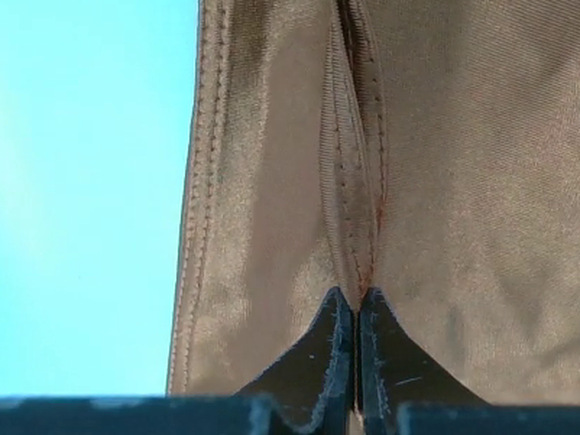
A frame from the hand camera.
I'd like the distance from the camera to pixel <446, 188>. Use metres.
0.144
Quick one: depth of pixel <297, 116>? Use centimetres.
15.0
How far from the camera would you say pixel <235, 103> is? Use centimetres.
15.4
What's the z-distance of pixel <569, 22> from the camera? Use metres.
0.121
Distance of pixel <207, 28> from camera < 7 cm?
no
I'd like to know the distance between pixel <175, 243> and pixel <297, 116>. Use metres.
0.062
